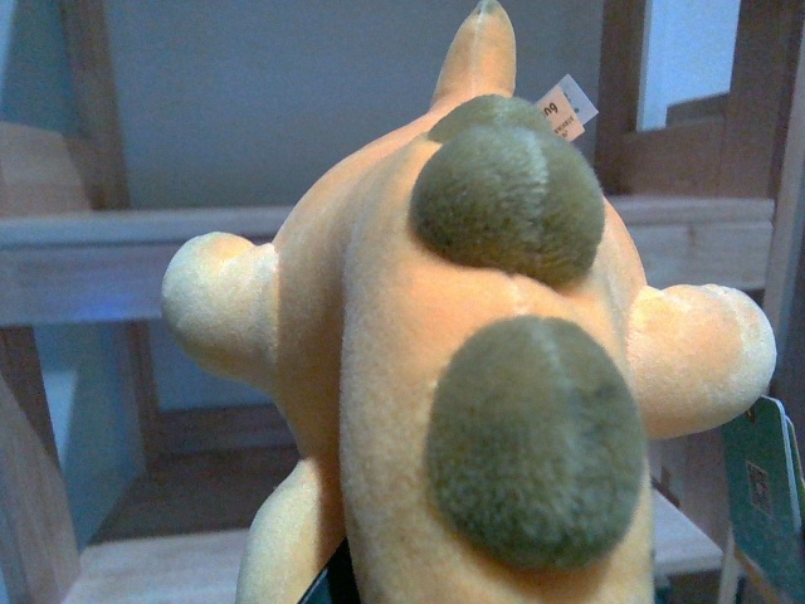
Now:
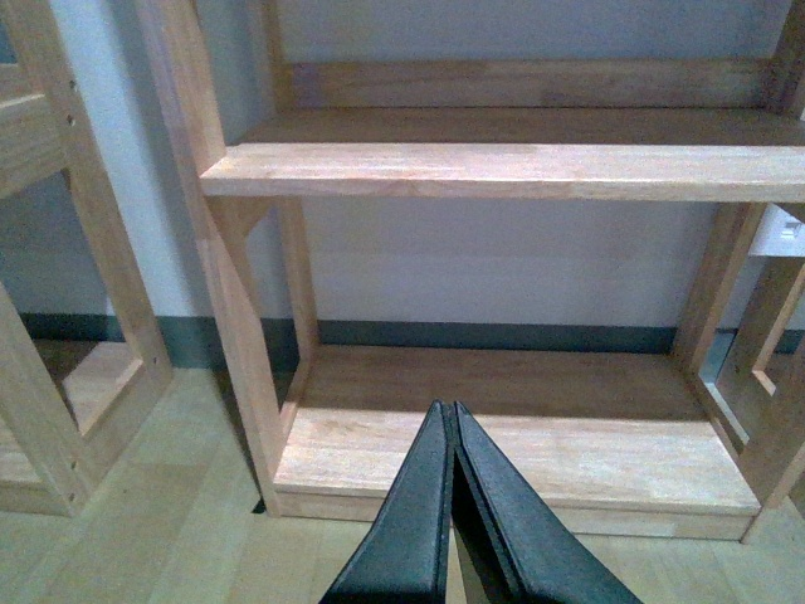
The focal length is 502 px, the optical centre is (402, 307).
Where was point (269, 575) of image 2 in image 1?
out of view
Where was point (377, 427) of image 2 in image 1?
out of view
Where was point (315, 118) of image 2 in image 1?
[191, 486]
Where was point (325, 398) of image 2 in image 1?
out of view
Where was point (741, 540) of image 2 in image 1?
out of view
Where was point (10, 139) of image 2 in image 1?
out of view
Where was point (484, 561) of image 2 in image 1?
on the gripper
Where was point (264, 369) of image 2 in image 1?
out of view
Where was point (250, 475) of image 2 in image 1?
out of view
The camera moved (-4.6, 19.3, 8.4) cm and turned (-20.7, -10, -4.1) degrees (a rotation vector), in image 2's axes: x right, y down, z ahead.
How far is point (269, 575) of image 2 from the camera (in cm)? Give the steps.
Match in image 1: out of view, so can't triangulate
Depth by eye ≈ 61.8 cm
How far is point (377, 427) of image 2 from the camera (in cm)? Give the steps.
Match in image 1: out of view, so can't triangulate
Depth by eye ≈ 72.5 cm
